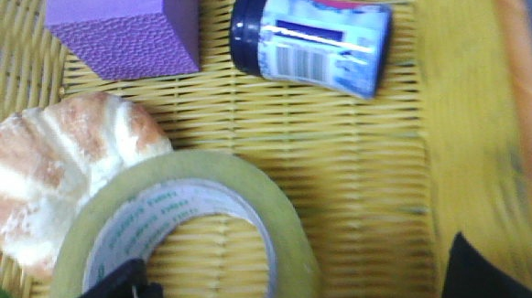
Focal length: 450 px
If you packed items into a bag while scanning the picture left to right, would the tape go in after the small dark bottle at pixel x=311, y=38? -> no
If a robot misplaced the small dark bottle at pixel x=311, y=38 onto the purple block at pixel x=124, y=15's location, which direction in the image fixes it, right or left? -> right
